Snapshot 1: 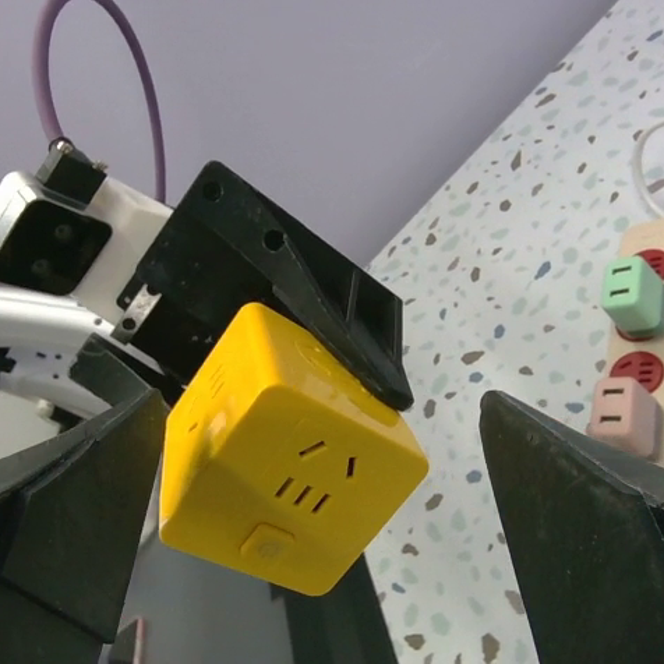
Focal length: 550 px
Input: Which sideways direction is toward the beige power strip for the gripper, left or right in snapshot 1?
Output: right
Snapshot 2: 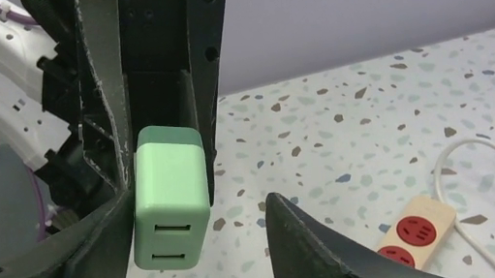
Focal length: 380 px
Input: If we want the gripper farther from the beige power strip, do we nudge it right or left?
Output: left
